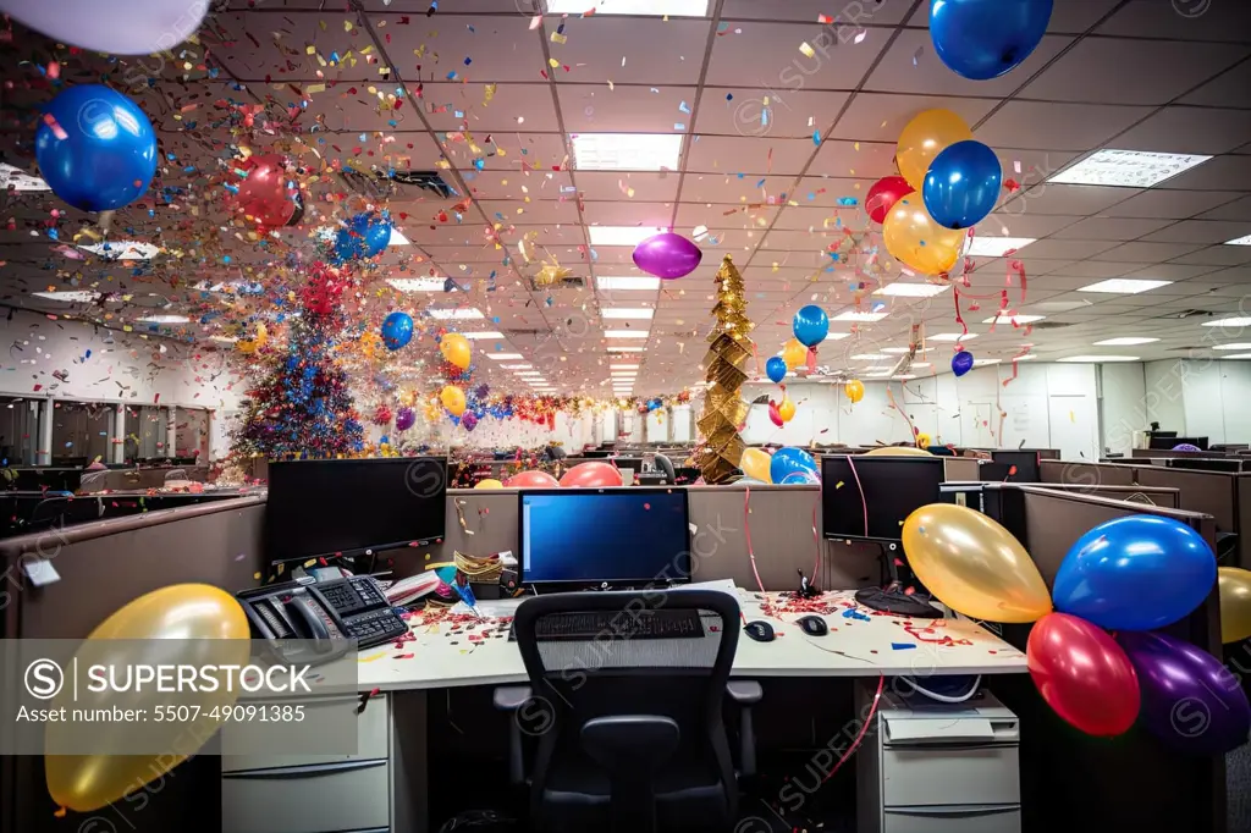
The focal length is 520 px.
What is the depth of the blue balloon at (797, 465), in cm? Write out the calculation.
Edge pixels: (769, 470), (818, 470)
True span ≈ 27.8 cm
Span in pixels = 818 - 769 = 49 px
Distance = focal length × true span / span in pixels = 520 × 27.8 / 49 = 295.0 cm
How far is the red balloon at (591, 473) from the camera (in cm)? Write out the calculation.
Edge pixels: (559, 480), (622, 480)
True span ≈ 30.8 cm
Span in pixels = 622 - 559 = 63 px
Distance = focal length × true span / span in pixels = 520 × 30.8 / 63 = 254.2 cm
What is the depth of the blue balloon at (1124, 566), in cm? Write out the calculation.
Edge pixels: (1055, 574), (1217, 574)
True span ≈ 38.2 cm
Span in pixels = 1217 - 1055 = 162 px
Distance = focal length × true span / span in pixels = 520 × 38.2 / 162 = 122.6 cm
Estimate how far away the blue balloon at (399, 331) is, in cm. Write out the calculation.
Edge pixels: (397, 311), (397, 350)
True span ≈ 33.2 cm
Span in pixels = 350 - 311 = 39 px
Distance = focal length × true span / span in pixels = 520 × 33.2 / 39 = 442.7 cm
